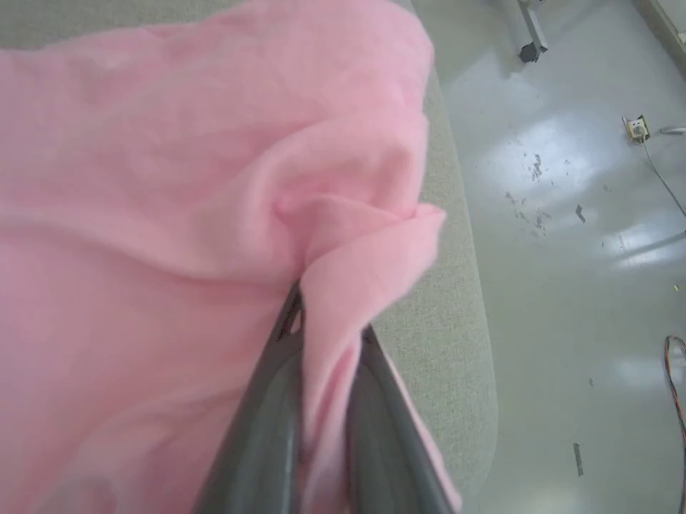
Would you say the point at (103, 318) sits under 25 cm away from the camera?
yep
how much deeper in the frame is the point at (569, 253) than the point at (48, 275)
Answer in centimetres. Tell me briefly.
Around 108.4 cm deeper.
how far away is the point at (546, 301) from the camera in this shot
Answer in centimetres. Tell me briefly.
107.1 cm.
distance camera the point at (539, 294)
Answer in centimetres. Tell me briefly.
Somewhere near 106.5 cm.
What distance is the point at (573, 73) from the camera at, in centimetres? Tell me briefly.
150.3 cm from the camera.
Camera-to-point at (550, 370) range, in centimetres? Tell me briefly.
The camera is 101.0 cm from the point at (550, 370).
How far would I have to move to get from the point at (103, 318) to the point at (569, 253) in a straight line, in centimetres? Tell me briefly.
Approximately 134.7 cm.
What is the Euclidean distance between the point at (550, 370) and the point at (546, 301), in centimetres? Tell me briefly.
Close to 19.3 cm.
